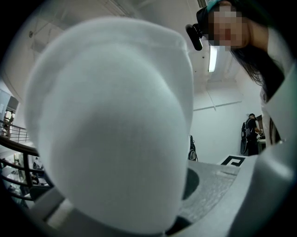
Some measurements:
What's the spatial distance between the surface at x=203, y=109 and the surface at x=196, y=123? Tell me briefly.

I'd say 57 cm.

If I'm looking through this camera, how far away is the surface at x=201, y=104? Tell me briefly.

211 cm, roughly.

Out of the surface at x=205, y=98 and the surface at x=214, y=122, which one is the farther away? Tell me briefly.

It's the surface at x=205, y=98.

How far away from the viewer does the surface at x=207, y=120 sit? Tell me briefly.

I'd estimate 189 cm.

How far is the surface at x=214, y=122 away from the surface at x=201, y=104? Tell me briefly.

About 76 cm, straight-line.

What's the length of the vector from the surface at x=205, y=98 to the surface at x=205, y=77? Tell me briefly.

Approximately 93 cm.

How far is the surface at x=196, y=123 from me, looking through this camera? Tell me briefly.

Roughly 204 cm.

